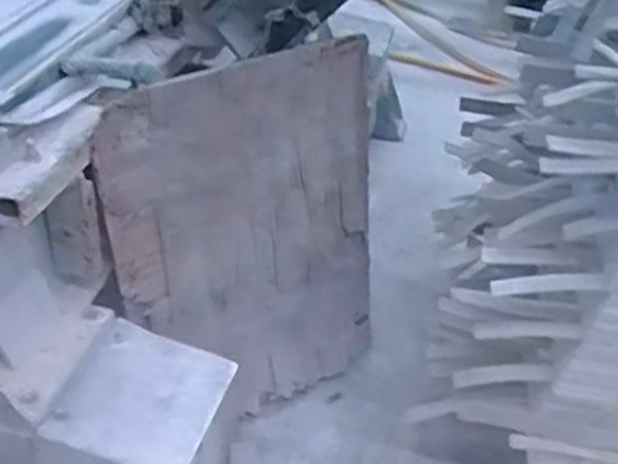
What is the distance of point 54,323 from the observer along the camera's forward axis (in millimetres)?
1319

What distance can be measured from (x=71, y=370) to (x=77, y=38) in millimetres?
633

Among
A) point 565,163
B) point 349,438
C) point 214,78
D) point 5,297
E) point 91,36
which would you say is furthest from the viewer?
point 349,438

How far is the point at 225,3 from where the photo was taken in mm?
1377

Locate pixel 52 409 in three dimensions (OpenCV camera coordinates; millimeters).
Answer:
(-390, 270, 1216)

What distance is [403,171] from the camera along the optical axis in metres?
2.70

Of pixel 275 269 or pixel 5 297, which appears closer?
pixel 5 297

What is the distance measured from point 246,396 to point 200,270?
325mm

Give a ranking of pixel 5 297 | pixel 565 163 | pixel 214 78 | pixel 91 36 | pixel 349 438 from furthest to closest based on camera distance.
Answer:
pixel 349 438 > pixel 91 36 > pixel 214 78 > pixel 5 297 > pixel 565 163

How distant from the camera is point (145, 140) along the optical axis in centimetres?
133.6

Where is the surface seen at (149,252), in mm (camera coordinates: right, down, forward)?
(-289, 38, 1448)

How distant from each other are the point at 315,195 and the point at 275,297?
0.746 feet

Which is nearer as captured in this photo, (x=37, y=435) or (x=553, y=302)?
(x=37, y=435)

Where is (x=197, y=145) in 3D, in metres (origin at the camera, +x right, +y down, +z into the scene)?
(-0.198, -0.153, 1.413)

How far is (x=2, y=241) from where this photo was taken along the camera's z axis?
4.186 feet

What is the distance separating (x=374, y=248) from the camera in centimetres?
233.0

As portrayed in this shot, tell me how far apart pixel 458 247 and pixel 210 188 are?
0.58 metres

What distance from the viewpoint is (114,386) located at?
127.3cm

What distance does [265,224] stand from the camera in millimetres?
1565

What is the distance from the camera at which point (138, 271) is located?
1454mm

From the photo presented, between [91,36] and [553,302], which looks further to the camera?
[91,36]

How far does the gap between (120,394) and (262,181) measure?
1.603ft

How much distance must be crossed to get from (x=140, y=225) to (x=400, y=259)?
3.529 ft
